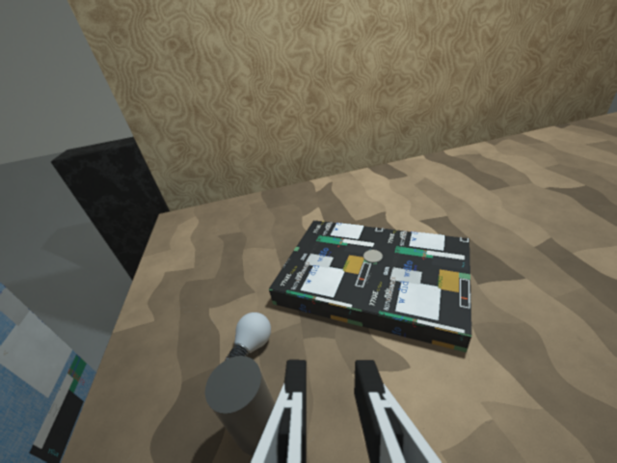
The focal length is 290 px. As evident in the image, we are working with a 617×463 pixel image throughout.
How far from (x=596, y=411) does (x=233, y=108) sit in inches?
24.70

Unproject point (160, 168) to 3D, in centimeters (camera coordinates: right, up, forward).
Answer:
(-30.5, 13.0, 60.5)

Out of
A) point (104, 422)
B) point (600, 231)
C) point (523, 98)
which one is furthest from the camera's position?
point (523, 98)

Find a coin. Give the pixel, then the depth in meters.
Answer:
[372,257], 0.345 meters

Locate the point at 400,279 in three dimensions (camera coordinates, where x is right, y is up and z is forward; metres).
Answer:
(0.099, -0.051, 0.315)

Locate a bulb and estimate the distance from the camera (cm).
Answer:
(250, 335), 27.9 cm

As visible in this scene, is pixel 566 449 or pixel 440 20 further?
pixel 440 20

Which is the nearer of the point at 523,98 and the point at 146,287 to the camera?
the point at 146,287

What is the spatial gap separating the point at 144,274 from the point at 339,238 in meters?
0.285

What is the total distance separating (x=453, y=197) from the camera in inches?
18.64

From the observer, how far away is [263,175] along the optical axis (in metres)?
0.660

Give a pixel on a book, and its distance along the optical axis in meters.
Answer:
(386, 288), 0.307 meters

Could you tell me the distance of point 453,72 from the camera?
62.4 centimetres

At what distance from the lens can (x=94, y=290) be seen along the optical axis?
158.8 cm

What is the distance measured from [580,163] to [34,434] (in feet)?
3.734

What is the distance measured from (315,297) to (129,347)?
213mm

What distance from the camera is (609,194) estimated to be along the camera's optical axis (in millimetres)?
424

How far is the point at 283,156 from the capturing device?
64.7cm

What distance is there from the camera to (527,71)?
0.657 meters

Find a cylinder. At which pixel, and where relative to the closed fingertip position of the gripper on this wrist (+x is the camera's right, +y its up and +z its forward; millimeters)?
(240, 400), offset (-52, -48, 66)

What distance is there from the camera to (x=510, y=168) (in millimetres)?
523
